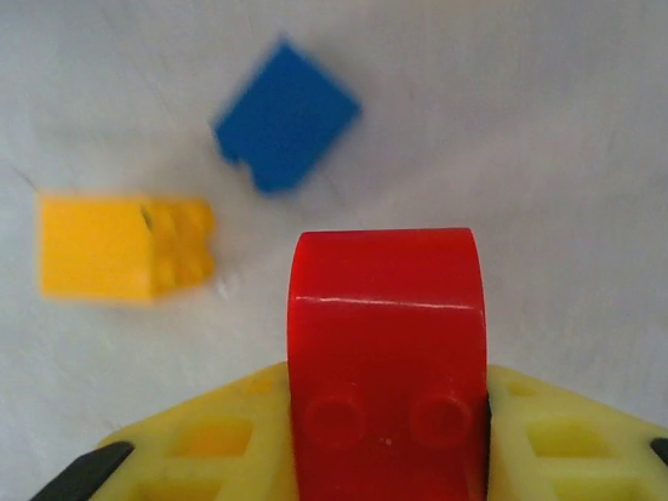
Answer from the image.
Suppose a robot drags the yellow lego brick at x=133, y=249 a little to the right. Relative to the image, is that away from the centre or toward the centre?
toward the centre
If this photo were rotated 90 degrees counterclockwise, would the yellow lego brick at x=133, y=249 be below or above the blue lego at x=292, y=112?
below
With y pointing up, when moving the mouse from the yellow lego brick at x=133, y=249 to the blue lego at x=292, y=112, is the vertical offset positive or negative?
positive
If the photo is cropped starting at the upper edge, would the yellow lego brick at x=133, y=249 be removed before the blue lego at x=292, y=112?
no
